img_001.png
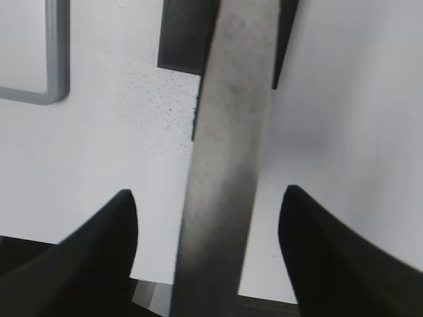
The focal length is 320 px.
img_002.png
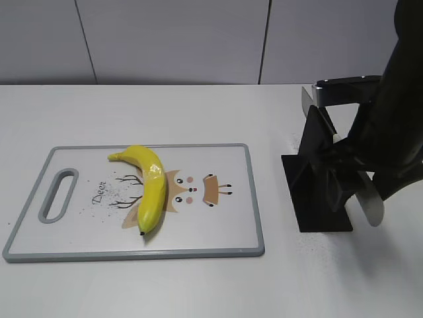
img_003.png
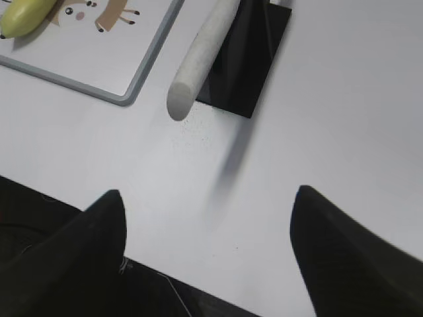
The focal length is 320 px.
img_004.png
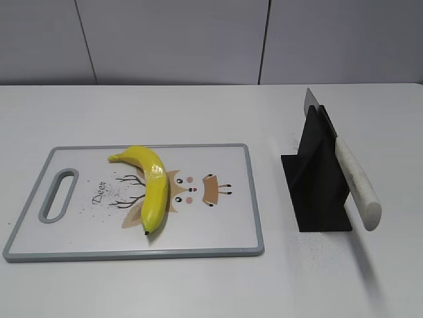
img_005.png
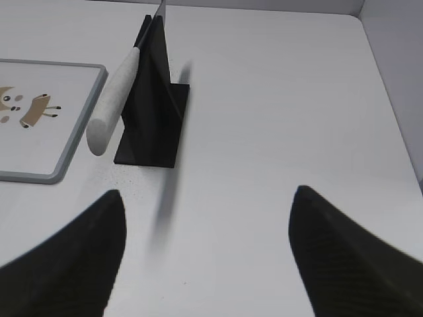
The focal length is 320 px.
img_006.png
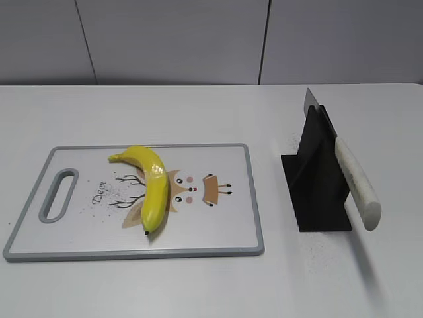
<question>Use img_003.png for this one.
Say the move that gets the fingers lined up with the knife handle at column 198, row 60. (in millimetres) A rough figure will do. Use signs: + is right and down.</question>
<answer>[-5, -35]</answer>
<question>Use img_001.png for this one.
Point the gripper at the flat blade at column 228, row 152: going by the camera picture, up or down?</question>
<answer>up</answer>
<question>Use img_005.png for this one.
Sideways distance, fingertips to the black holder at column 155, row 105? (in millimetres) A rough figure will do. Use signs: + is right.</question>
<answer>-62</answer>
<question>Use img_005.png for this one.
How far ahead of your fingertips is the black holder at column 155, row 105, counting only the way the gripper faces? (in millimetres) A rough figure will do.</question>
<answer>293</answer>
